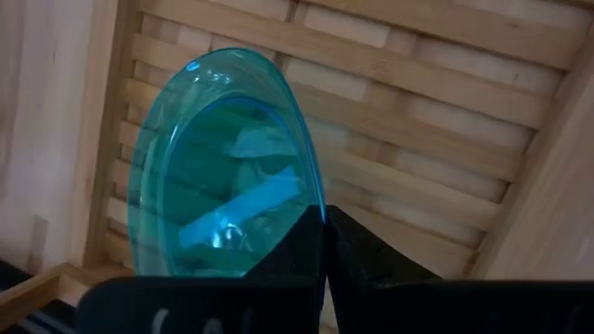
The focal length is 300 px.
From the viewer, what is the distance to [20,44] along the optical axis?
7.96 inches

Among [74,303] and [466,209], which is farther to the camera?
[74,303]

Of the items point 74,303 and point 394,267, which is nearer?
point 394,267

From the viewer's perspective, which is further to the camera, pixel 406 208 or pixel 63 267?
pixel 63 267

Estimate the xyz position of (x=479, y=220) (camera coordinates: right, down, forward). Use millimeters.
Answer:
(92, 26, 151)

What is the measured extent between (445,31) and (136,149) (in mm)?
184

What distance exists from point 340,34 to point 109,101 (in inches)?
5.62

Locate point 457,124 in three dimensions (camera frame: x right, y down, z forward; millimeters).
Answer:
(78, -22, 147)

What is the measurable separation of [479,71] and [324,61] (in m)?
0.075

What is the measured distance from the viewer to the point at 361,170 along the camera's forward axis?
161mm

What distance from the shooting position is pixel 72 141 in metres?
0.206

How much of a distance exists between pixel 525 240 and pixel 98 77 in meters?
0.245

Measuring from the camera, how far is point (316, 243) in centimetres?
7.6

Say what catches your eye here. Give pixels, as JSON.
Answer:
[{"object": "clear blue plate", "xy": [223, 176]}]

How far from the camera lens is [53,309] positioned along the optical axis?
215 millimetres

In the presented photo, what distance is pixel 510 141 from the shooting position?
143 millimetres

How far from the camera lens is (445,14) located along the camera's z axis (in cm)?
14.0

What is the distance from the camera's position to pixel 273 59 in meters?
0.163
